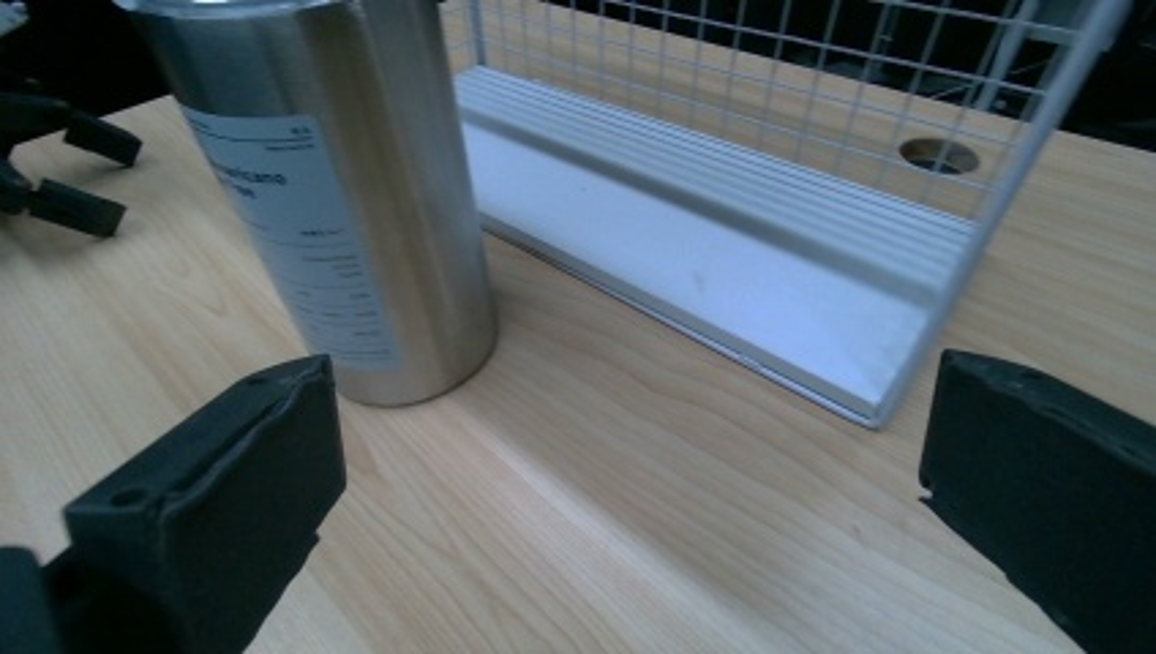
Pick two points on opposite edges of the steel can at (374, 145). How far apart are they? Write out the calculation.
Real size ≈ 8.2 cm
Edge pixels: (240, 219), (453, 103)
Size in the image = √((453 − 240)² + (219 − 103)²) = 243 px
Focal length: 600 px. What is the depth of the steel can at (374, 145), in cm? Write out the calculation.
Depth = focal length × real size ÷ size in the image = 600 × 8.2 ÷ 243 = 20.2 cm
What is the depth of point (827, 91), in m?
0.472
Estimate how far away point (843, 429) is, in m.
0.246
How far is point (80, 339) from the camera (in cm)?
30.5
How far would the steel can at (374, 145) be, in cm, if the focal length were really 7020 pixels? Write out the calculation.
Depth = focal length × real size ÷ size in the image = 7020 × 8.2 ÷ 243 = 236.9 cm
